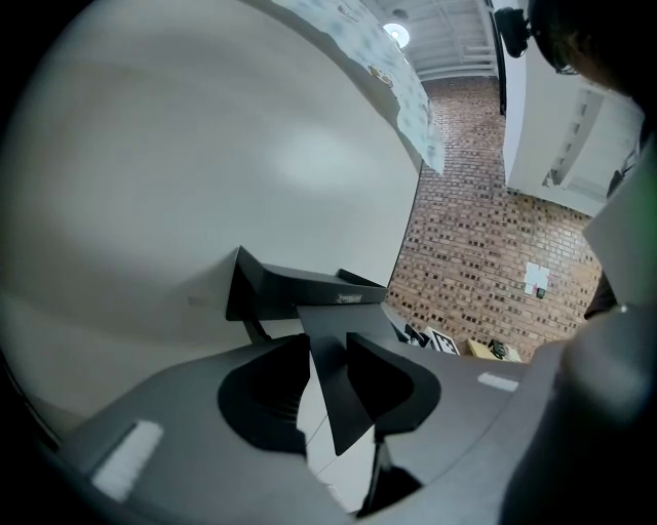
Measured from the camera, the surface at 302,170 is 0.191 m away.
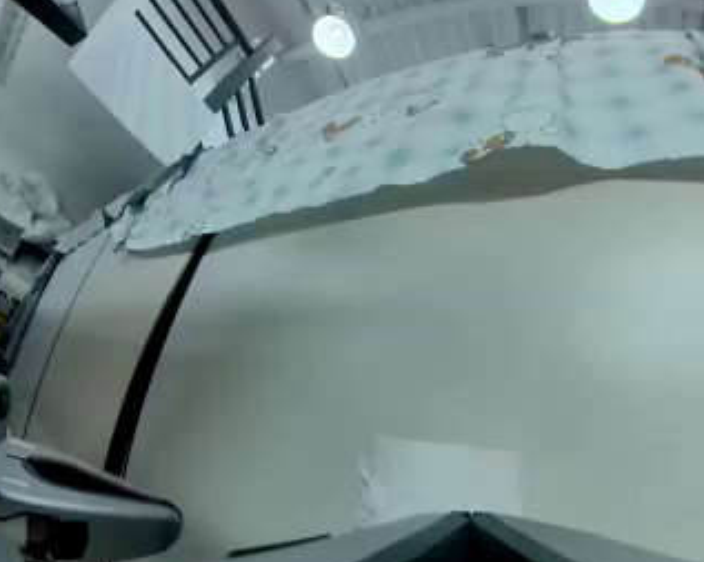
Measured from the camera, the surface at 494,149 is 0.314 m away.
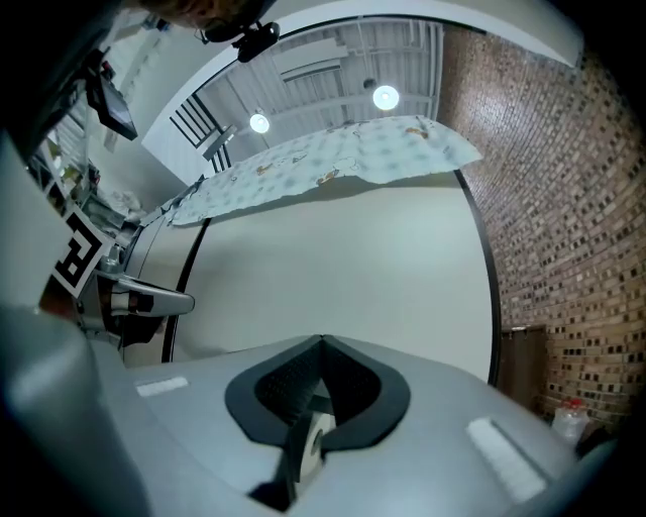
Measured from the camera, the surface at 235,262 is 0.396 m away.
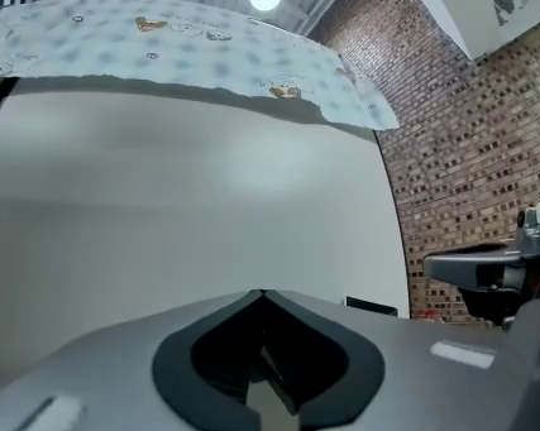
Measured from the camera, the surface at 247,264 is 0.260 m away.
